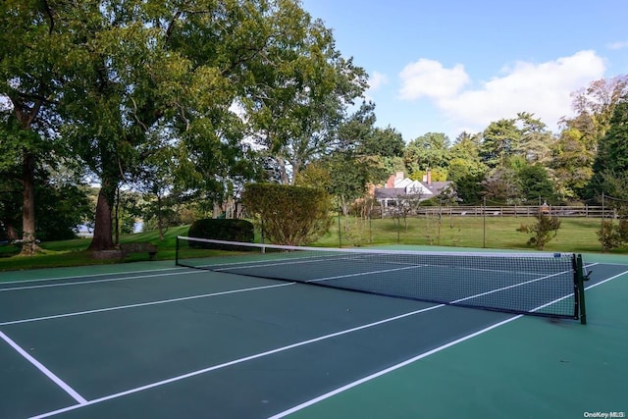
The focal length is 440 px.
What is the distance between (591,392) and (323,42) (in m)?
14.8

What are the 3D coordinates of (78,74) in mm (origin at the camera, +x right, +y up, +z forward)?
(-6126, 3530, 11500)

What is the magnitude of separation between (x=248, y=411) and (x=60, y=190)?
60.3 ft

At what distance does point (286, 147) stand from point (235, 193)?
9.87m

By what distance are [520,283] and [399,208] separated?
13959 millimetres

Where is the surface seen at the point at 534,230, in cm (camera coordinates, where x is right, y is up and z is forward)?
(935, -87, 1872)

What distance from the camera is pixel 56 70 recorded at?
11.5 m

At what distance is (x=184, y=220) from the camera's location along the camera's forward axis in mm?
31156

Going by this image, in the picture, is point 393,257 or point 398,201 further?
point 398,201

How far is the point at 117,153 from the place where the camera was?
1246 cm

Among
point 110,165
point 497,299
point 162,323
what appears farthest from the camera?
point 110,165

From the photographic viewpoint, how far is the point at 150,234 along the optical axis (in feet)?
87.0

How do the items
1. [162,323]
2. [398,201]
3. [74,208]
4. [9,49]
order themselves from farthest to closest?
[398,201], [74,208], [9,49], [162,323]

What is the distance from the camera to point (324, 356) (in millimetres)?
4418

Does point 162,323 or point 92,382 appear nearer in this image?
point 92,382

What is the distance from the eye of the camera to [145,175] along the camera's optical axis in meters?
15.9

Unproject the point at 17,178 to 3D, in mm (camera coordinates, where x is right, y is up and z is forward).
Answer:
(-10544, 1115, 15672)

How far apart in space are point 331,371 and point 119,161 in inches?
429

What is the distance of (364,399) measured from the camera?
3338 mm

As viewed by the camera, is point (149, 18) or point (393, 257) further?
point (393, 257)

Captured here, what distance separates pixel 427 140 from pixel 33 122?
230ft

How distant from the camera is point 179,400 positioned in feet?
10.9

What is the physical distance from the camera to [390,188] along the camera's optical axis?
2345 inches
